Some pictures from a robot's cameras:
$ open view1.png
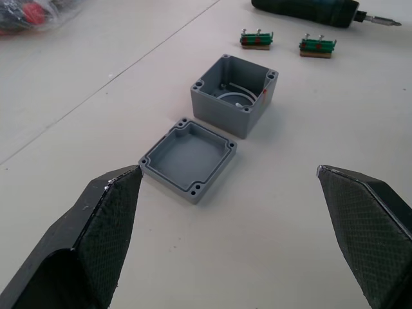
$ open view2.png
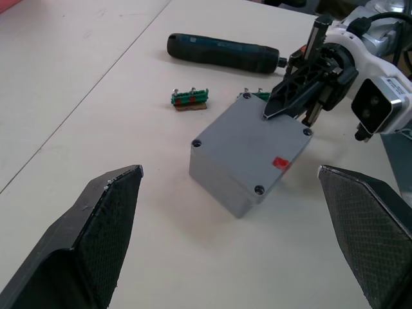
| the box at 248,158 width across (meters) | 0.071 |
